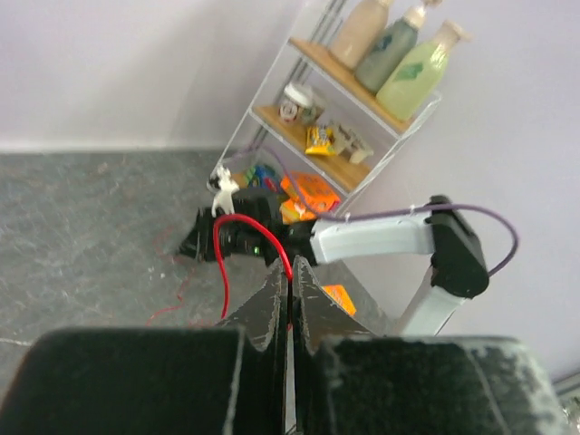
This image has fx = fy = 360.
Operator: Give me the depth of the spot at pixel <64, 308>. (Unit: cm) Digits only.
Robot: 54.0
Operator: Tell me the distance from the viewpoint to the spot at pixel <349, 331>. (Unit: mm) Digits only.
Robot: 34
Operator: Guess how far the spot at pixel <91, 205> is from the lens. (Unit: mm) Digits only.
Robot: 692
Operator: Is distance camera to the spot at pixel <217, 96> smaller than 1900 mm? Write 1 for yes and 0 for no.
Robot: 1
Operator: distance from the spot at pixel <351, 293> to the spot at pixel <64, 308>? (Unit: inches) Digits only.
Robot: 25.1
